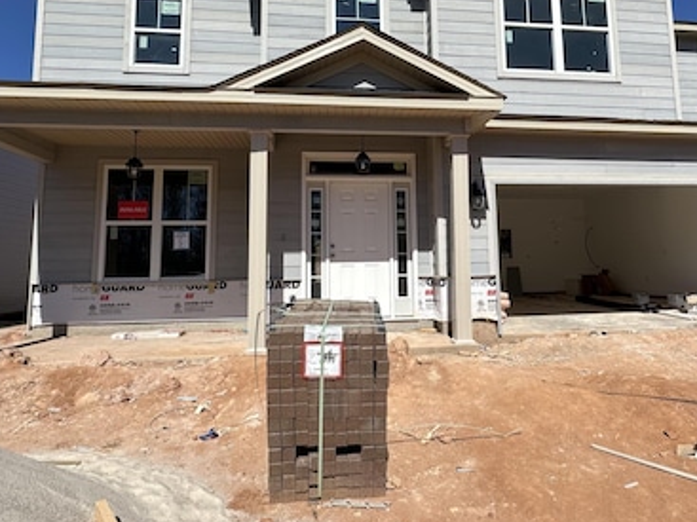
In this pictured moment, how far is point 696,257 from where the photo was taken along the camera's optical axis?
1144 centimetres

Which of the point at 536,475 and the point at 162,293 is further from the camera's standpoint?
the point at 162,293

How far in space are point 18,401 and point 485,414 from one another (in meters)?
4.92

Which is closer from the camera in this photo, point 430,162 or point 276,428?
point 276,428

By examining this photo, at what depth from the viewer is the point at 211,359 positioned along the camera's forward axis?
702 cm

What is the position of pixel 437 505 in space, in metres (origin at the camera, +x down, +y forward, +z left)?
(1.59, 3.52, -0.61)

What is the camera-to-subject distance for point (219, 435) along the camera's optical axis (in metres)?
5.03

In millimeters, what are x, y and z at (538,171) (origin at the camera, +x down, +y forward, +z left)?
(-1505, 8257, -3194)

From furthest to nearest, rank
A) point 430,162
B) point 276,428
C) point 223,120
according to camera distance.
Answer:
1. point 430,162
2. point 223,120
3. point 276,428

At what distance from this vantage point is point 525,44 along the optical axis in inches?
341

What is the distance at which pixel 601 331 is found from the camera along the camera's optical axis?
822 cm

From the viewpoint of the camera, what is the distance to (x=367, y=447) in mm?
3719

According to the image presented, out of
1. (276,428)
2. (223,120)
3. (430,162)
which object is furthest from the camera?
(430,162)

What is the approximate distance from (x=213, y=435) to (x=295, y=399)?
175 cm

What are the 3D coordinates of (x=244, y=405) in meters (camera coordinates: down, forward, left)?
(1.48, 5.69, 1.06)

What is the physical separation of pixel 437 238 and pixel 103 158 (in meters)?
5.97

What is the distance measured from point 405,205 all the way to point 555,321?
352cm

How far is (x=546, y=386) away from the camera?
18.3 ft

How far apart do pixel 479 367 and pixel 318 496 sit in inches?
130

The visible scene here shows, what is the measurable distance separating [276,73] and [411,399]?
4.64 m

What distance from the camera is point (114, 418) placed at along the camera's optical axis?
559 centimetres

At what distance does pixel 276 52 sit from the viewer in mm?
9005
